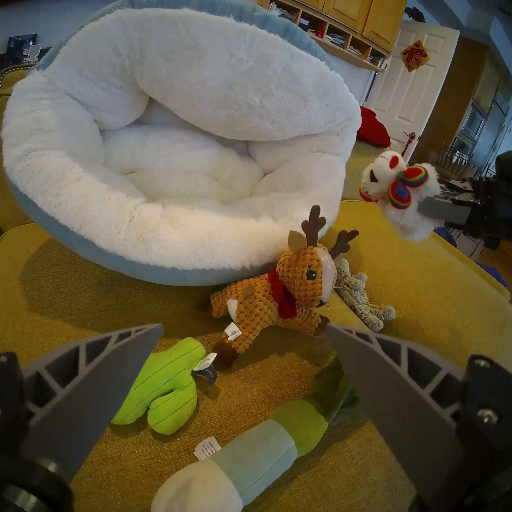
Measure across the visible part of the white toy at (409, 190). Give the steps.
Physical size ~ 7.5 cm
Edges: (385, 215), (433, 166)
Size in pixels = sqrt((433 - 385)**2 + (215 - 166)**2) = 69 px
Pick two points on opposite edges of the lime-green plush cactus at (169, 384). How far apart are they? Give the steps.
Physical size ~ 8.6 cm
Edges: (148, 423), (195, 340)
Size in pixels = sqrt((195 - 148)**2 + (423 - 340)**2) = 95 px
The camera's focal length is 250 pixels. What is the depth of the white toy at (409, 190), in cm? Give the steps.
Distance from the camera = focal length * physical size / size in pixels = 250 * 7.5 / 69 = 27.2 cm
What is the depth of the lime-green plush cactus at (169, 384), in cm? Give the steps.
Distance from the camera = focal length * physical size / size in pixels = 250 * 8.6 / 95 = 22.6 cm
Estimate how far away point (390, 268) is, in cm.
52.4
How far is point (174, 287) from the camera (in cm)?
34.4
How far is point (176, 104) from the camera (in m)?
0.320
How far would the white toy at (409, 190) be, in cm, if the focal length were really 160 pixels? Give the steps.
Distance from the camera = focal length * physical size / size in pixels = 160 * 7.5 / 69 = 17.4 cm
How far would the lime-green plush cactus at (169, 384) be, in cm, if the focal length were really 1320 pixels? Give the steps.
Distance from the camera = focal length * physical size / size in pixels = 1320 * 8.6 / 95 = 119.5 cm
